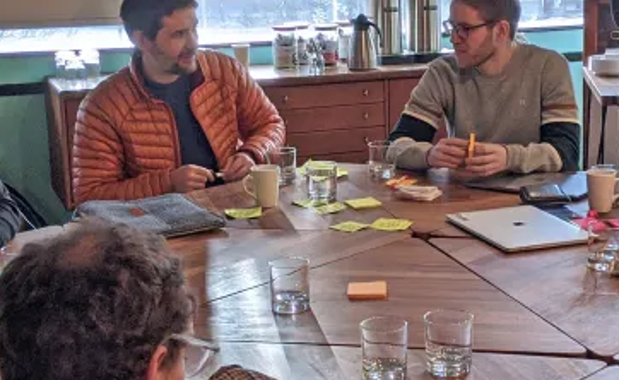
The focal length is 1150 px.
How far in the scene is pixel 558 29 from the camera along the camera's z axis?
18.0 ft

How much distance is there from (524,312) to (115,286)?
1071mm

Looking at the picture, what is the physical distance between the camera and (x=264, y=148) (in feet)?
11.6

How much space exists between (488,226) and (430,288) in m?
0.42

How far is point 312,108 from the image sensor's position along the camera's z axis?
15.7ft

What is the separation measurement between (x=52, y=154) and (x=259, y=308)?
113 inches

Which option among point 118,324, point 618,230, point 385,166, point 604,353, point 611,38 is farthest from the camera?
point 611,38

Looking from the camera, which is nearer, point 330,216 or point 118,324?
point 118,324

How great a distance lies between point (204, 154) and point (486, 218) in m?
1.12

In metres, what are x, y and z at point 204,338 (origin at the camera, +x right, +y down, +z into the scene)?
(-0.19, 0.27, 2.13)

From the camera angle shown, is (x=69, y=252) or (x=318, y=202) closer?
(x=69, y=252)

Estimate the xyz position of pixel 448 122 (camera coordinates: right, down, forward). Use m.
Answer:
(0.43, -0.21, 3.48)

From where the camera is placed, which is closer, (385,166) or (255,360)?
(255,360)

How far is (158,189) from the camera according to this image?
3266 mm

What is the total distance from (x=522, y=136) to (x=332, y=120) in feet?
5.03

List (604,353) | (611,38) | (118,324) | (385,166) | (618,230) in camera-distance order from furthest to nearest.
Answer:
(611,38), (385,166), (618,230), (604,353), (118,324)

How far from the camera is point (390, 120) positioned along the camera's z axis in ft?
16.0

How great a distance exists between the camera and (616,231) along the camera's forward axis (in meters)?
2.59

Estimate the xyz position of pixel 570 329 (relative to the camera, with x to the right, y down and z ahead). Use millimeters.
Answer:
(476, 255, 2067)

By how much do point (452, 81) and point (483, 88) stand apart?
0.32 feet

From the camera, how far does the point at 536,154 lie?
3189 mm

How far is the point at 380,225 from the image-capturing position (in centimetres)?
278

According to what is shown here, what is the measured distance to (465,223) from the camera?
8.92ft
